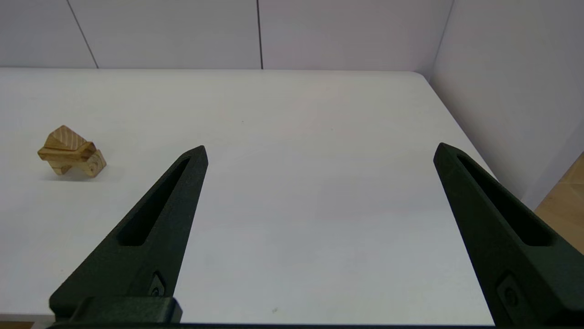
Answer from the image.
I'm wondering how far pixel (238,106) is from pixel (109,128).
[A] 104 mm
[B] 227 mm
Answer:
[B] 227 mm
Estimate the distance that separates pixel (352,67) and pixel (189,263).
[A] 1796 mm
[B] 1007 mm
[C] 3203 mm
[D] 564 mm
Answer:
[D] 564 mm
Is pixel (544,77) nearer than 210 mm to the camera or not?
[A] No
[B] Yes
Answer:
[A] No
Camera-to-pixel (189,263) range?
[A] 77 mm
[B] 307 mm
[C] 154 mm
[D] 38 mm
Answer:
[B] 307 mm
Looking at this photo, what's the depth of pixel (333,81)?
[A] 649 mm
[B] 463 mm
Answer:
[A] 649 mm
What's the z-distance of pixel (283,191) from the camera?
[A] 891 mm
[B] 588 mm
[C] 388 mm
Answer:
[C] 388 mm
Depth-wise, which is further back, pixel (238,106) or pixel (352,67)?
[A] pixel (352,67)
[B] pixel (238,106)
Answer:
[A] pixel (352,67)
Tell me the distance from the camera to pixel (109,128).
[A] 2450 mm
[B] 231 mm
[C] 1116 mm
[D] 508 mm
Answer:
[D] 508 mm
